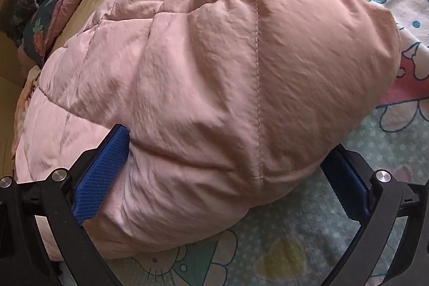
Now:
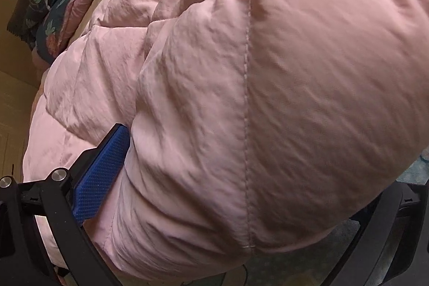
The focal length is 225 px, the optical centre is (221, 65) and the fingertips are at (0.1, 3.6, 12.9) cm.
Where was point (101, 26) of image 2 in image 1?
[108, 19]
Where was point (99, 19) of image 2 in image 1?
[106, 14]
